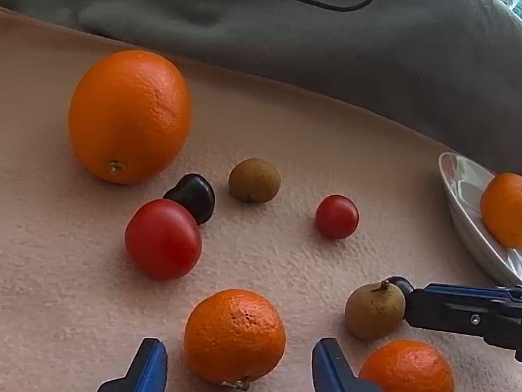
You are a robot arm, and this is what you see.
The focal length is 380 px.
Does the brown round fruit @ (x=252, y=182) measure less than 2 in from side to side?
Yes.
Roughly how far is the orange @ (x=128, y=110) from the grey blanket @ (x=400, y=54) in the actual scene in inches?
Roughly 9.6 in.
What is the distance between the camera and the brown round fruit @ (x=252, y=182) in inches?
The brown round fruit @ (x=252, y=182) sits about 8.0 in away.
